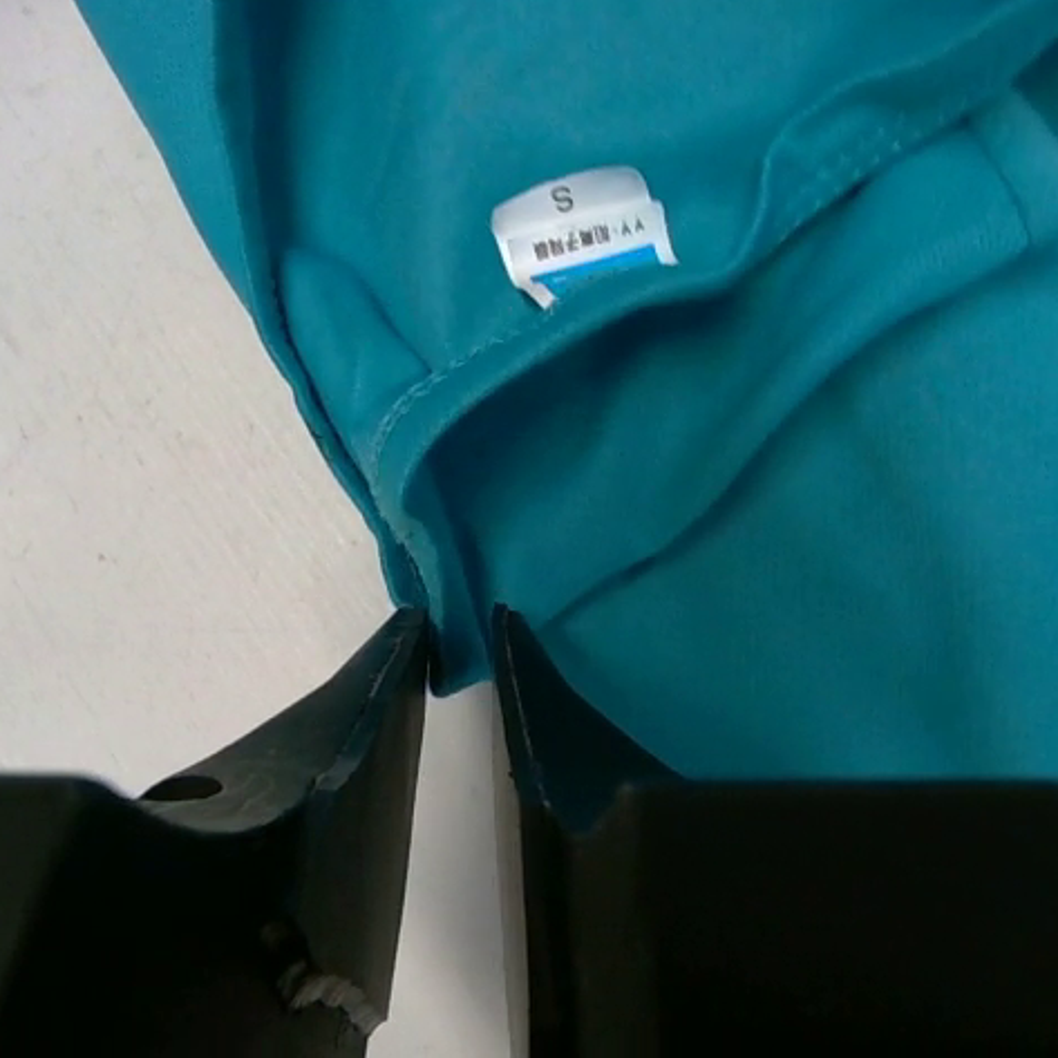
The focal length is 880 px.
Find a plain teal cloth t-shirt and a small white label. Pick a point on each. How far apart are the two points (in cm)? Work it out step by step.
Plain teal cloth t-shirt: pixel (839, 493), depth ~ 15.6 cm
Small white label: pixel (587, 224), depth ~ 15.0 cm
Offset in the image plane ~ 6.5 cm
Depth offset = 15.6 - 15.0 = 0.6 cm
Total distance = sqrt(offset in the image plane**2 + depth offset**2) = sqrt(6.5**2 + 0.6**2) = 6.5 cm
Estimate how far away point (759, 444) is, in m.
0.155
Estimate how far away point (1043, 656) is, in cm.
14.5
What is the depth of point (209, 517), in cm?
20.6
